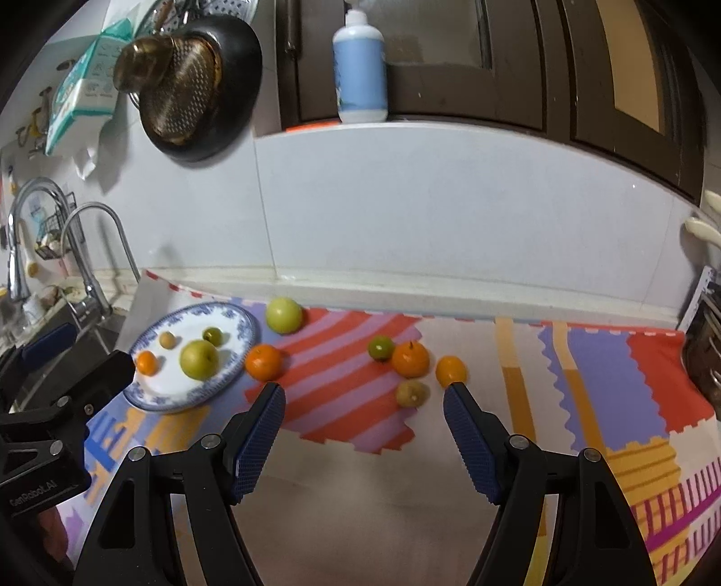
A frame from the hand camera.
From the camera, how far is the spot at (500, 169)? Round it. 10 inches
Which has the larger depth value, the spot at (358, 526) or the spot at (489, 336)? the spot at (489, 336)
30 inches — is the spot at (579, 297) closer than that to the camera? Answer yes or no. yes
